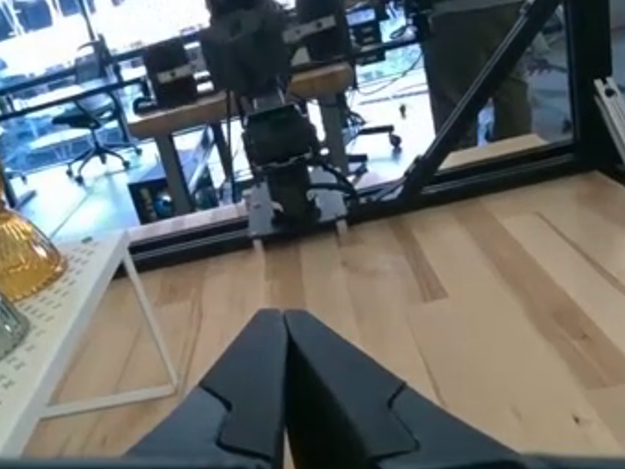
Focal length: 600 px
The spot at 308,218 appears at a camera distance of 0.785 meters.
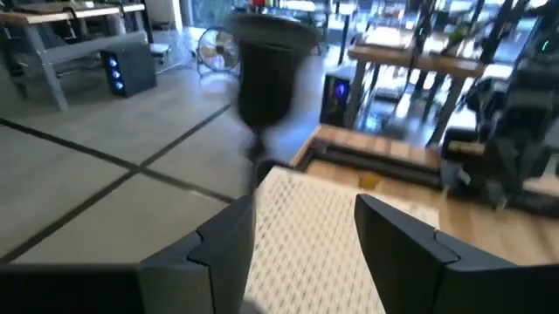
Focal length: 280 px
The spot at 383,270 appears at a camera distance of 0.084 meters.
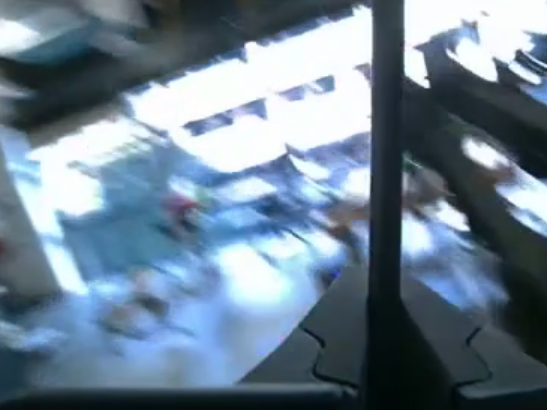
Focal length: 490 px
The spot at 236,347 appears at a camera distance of 3.334 meters.
